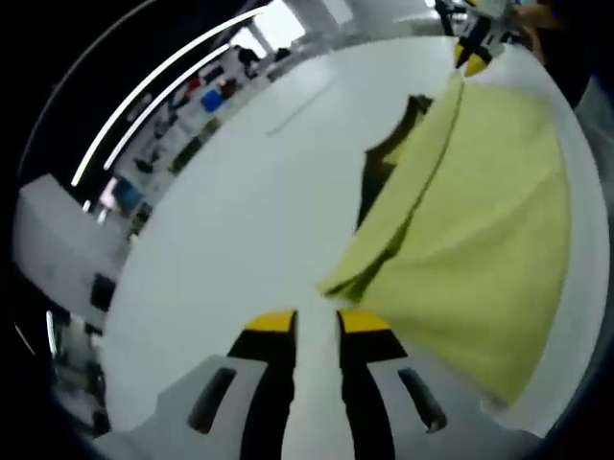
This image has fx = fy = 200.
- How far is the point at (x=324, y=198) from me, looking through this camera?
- 221 millimeters.
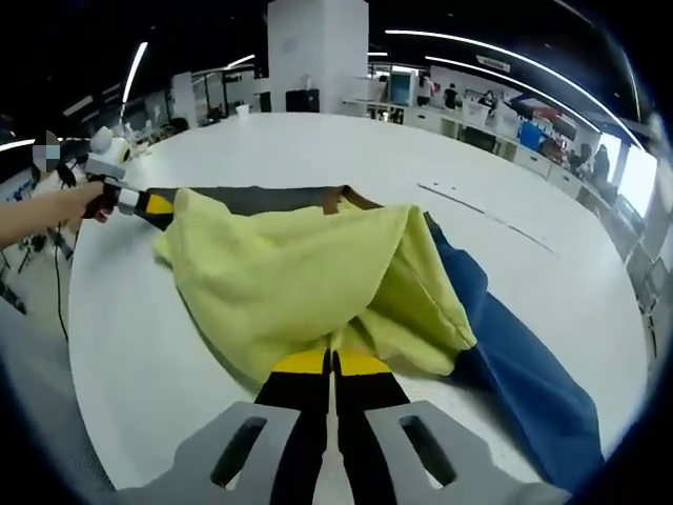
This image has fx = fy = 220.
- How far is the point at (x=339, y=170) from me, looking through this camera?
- 391 millimeters.
